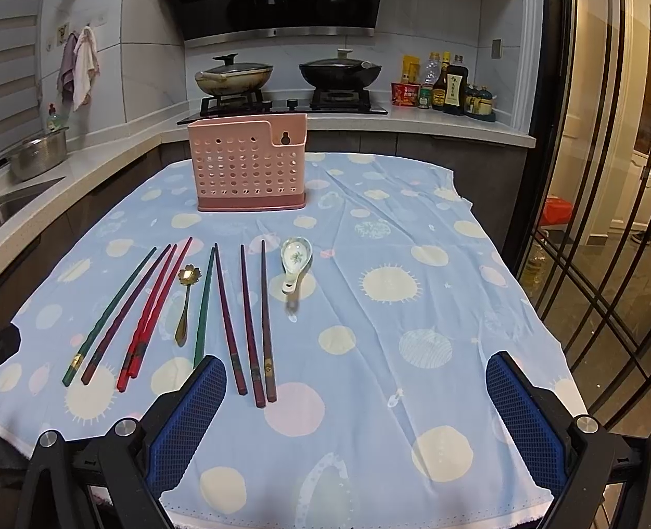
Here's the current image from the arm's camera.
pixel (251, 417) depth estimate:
22.0 cm
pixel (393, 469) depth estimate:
18.4 cm
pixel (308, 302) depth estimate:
32.9 cm
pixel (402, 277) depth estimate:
36.4 cm
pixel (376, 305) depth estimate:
32.4 cm
